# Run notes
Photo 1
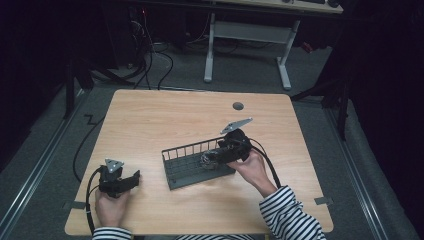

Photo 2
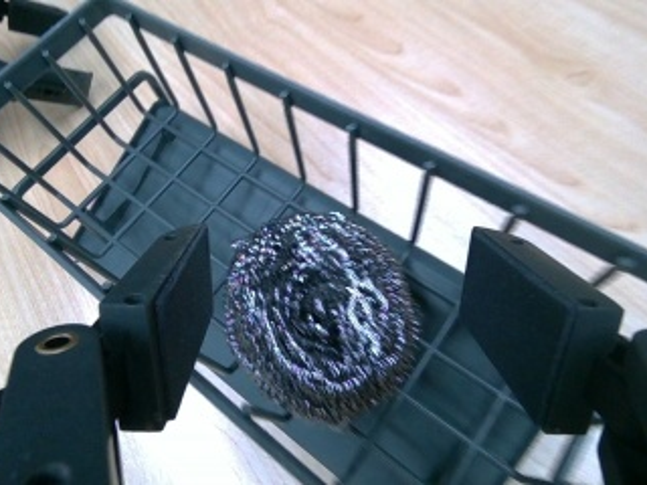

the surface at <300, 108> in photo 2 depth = 14.7 centimeters.
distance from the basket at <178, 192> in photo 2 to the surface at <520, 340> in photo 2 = 17.2 centimeters.
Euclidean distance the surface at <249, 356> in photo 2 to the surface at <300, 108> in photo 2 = 8.2 centimeters.
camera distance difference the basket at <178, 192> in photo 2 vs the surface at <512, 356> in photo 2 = 12.5 centimeters.
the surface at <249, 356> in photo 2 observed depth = 12.7 centimeters.
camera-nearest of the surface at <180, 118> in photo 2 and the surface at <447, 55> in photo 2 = The surface at <180, 118> in photo 2.
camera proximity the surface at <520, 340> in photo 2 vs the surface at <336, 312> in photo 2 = The surface at <520, 340> in photo 2.
